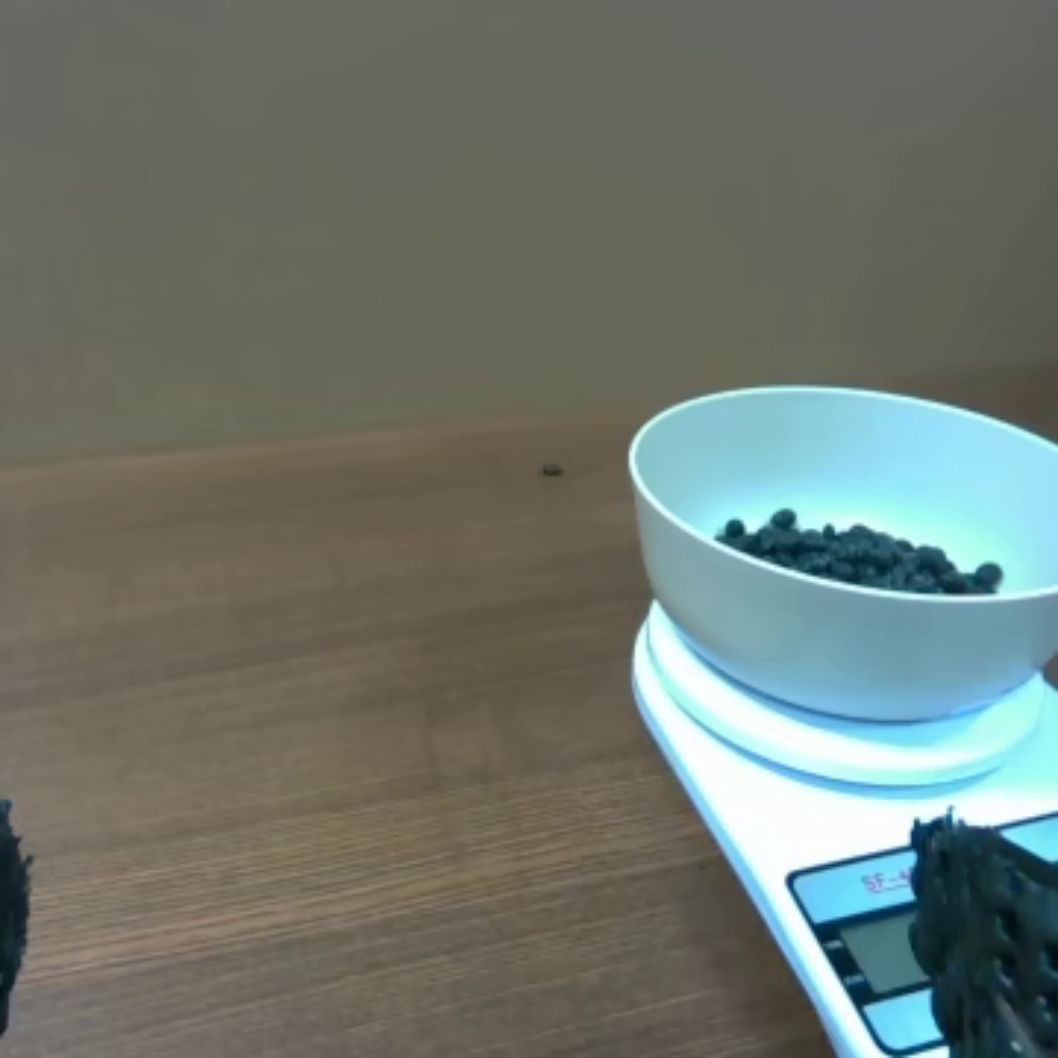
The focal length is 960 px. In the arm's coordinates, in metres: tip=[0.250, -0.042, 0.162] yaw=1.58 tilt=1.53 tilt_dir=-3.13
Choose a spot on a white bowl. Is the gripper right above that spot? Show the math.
White bowl: at (883, 459)
Where the gripper would land: below the picture
Gap right in the picture ~ 0.165 m
Gap up in the picture ~ 0.297 m
Picture right, in the arm's axes = (cos(yaw), sin(yaw)) = (cos(1.58), sin(1.58)) = (-0.009, 1.000)
Picture up, in the arm's axes = (-sin(yaw), cos(yaw)) = (-1.000, -0.009)
Move = gap right * picture right + gap up * picture up = 0.165 * (-0.009, 1.000) + 0.297 * (-1.000, -0.009) = (-0.298, 0.162) m
Goal = tip + move = (0.250, -0.042) + (-0.298, 0.162) = (-0.048, 0.120) m
Distance to move = sqrt((-0.298)**2 + 0.162**2) = 0.339 m
Lined up (within 0.02 m)? 0.339 >= 0.02, so no
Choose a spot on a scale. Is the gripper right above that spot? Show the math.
Scale: at (812, 783)
Where the gripper would land: below the picture
Gap right in the picture ~ 0.104 m
Gap up in the picture ~ 0.164 m
Picture right, in the arm's axes = (cos(yaw), sin(yaw)) = (cos(1.58), sin(1.58)) = (-0.009, 1.000)
Picture up, in the arm's axes = (-sin(yaw), cos(yaw)) = (-1.000, -0.009)
Move = gap right * picture right + gap up * picture up = 0.104 * (-0.009, 1.000) + 0.164 * (-1.000, -0.009) = (-0.165, 0.103) m
Goal = tip + move = (0.250, -0.042) + (-0.165, 0.103) = (0.085, 0.061) m
Distance to move = sqrt((-0.165)**2 + 0.103**2) = 0.195 m
Lined up (within 0.02 m)? 0.195 >= 0.02, so no
